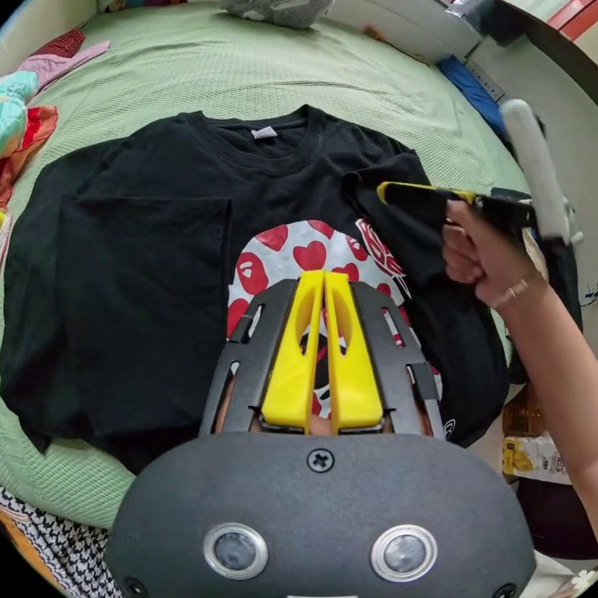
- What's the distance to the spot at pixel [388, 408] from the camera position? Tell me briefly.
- Approximately 6.4 centimetres.
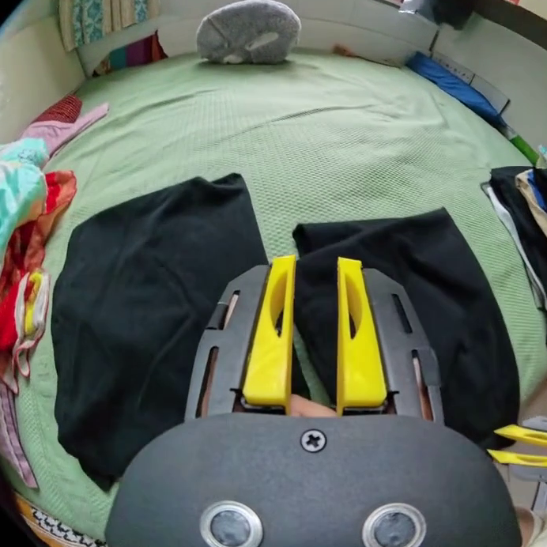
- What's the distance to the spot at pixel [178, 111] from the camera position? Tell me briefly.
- Approximately 44.6 centimetres.
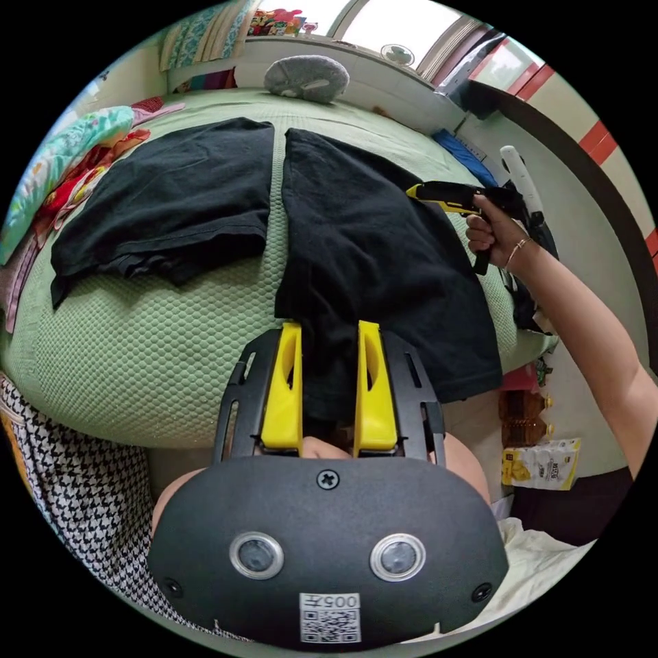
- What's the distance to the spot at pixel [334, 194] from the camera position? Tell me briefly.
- Approximately 20.5 centimetres.
